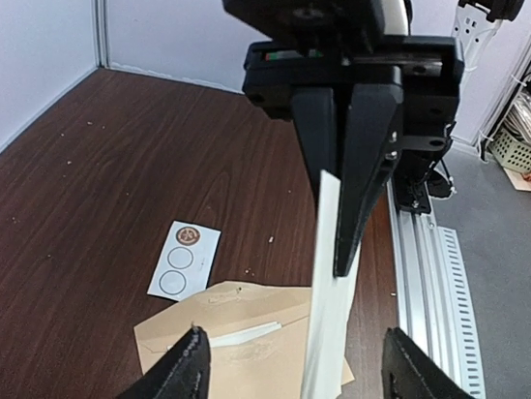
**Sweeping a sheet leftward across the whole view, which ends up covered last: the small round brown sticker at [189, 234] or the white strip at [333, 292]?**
the small round brown sticker

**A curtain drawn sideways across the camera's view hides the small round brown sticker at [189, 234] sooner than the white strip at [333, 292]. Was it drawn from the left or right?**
left

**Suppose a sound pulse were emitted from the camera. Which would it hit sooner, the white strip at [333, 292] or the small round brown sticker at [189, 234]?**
the white strip

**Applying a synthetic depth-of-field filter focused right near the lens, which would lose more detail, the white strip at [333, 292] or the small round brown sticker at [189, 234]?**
the small round brown sticker

